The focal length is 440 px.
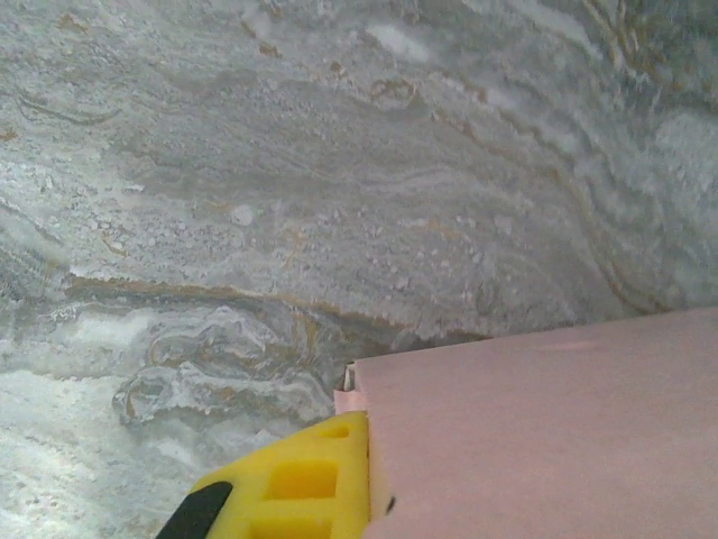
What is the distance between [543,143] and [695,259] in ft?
0.308

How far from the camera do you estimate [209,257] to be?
0.687ft

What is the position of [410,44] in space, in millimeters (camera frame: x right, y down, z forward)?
(22, -111, 216)

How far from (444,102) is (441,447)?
18.3 cm

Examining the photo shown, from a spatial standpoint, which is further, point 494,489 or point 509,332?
point 509,332

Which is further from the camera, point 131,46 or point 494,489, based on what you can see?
point 131,46

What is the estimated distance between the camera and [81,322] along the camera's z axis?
0.207 metres

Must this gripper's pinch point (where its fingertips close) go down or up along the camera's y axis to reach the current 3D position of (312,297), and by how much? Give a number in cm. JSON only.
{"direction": "up", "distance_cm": 2.2}

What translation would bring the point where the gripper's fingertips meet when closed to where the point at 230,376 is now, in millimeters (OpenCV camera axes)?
(-65, 15, 114)

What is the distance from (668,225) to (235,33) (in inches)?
9.17

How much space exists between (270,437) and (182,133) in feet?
0.497

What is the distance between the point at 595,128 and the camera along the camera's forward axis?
21.6 centimetres

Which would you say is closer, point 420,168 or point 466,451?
point 466,451

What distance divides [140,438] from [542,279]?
0.205m

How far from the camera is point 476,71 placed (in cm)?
21.6

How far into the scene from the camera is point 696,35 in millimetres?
219

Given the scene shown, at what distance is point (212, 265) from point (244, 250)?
0.016 m

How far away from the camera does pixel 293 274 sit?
8.26 inches

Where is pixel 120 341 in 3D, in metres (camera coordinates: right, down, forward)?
(-0.116, 0.034, 0.207)

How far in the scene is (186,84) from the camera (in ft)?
0.698

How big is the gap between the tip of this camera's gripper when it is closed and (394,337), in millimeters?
117

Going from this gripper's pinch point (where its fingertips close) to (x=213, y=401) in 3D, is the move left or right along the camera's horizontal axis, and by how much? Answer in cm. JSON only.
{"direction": "left", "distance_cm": 7.2}

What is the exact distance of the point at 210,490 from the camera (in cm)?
6.2

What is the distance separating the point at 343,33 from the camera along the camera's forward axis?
21.5 cm

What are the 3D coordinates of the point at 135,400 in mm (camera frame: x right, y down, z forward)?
(-108, 61, 206)
